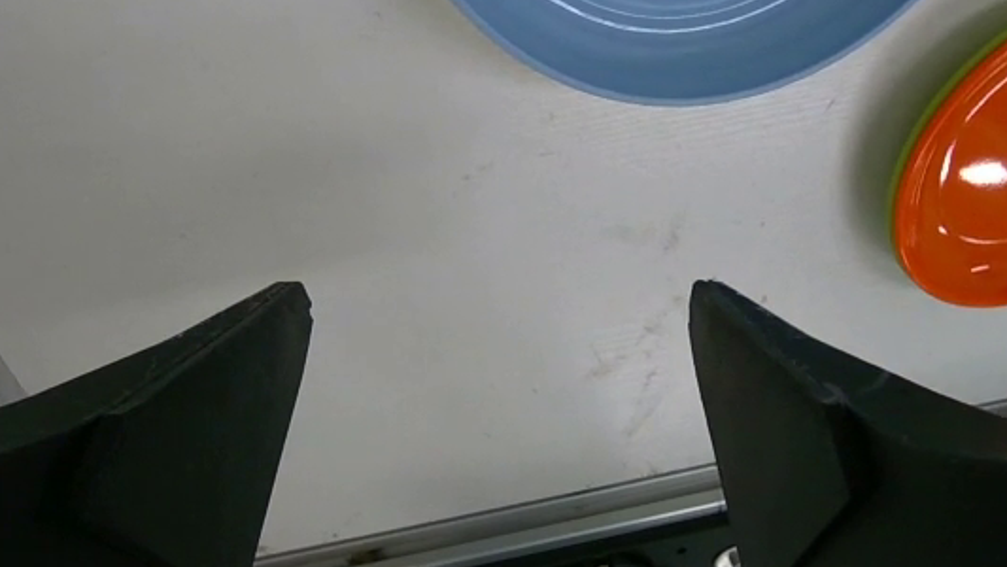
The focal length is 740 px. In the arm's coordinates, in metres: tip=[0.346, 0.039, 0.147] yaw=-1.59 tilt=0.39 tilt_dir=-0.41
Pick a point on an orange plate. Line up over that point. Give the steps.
Orange plate: pixel (1006, 216)
Spot straight below the gripper: (448, 76)
Offset right in the picture ≈ 0.248 m
Offset up in the picture ≈ -0.080 m
Picture right, in the arm's axes = (cos(yaw), sin(yaw)) = (cos(-1.59), sin(-1.59)) = (-0.019, -1.000)
Picture up, in the arm's axes = (-sin(yaw), cos(yaw)) = (1.000, -0.019)
Move = offset right × picture right + offset up × picture up = 0.248 × (-0.019, -1.000) + (-0.080) × (1.000, -0.019) = (-0.085, -0.246) m
New position = tip + move = (0.346, 0.039) + (-0.085, -0.246) = (0.261, -0.207) m
Distance to move = √((-0.085)² + (-0.246)²) = 0.260 m
Lined up to begin with (within 0.02 m)? 0.260 ≥ 0.02, so no
